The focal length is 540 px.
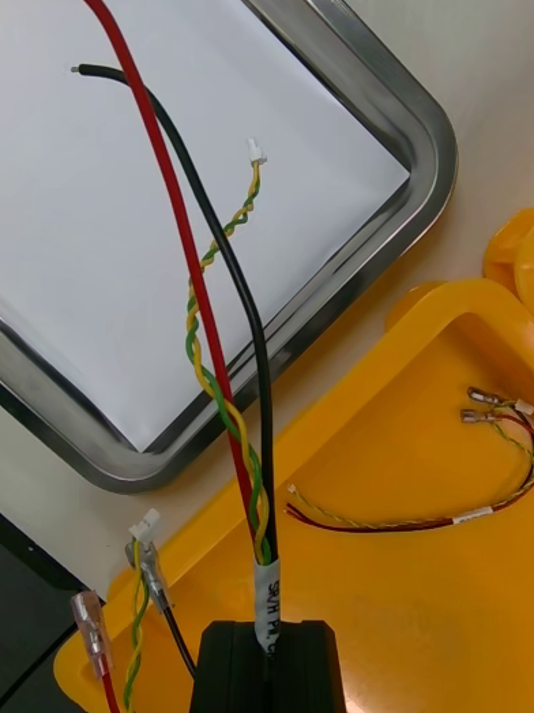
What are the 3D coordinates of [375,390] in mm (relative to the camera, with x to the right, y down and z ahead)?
(47, 15, 235)

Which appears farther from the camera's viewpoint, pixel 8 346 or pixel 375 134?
pixel 8 346

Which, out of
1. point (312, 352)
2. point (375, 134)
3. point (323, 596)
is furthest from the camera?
point (323, 596)

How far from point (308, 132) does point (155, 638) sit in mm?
312

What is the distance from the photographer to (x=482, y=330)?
24.0 centimetres

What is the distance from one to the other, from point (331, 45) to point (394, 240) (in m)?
0.091

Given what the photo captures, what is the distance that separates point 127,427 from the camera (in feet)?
1.032

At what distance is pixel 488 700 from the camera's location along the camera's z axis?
34.3 centimetres

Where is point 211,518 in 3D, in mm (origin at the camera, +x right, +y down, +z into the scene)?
(-26, 78, 255)

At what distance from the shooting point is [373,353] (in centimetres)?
23.1

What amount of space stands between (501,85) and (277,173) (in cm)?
11.8

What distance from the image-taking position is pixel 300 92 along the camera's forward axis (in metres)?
0.269

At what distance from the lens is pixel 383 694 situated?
0.347m

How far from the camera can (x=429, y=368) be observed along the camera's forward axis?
0.972ft

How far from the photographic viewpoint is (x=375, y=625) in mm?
335

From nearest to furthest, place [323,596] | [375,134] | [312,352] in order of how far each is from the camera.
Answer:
[375,134]
[312,352]
[323,596]

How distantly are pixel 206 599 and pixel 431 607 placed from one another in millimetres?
142

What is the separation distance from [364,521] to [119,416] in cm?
15.8

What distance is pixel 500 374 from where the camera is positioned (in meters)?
0.288

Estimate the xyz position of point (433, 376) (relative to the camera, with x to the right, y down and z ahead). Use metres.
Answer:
(0.092, 0.011, 0.297)

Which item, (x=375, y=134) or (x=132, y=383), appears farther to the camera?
(x=132, y=383)

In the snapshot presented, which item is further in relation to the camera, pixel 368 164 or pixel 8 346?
pixel 8 346

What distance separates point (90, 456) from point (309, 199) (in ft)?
0.593
